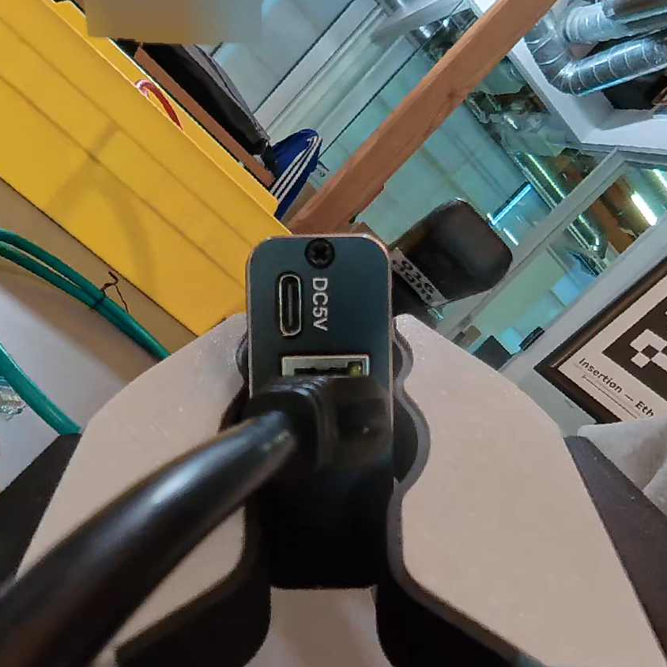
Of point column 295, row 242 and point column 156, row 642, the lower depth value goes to point column 156, row 642.
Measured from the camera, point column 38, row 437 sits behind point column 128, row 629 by 16.8 cm.
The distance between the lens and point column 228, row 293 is 45.1 cm.
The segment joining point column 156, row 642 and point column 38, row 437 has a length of 19.1 cm.
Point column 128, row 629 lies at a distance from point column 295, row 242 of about 5.5 cm.
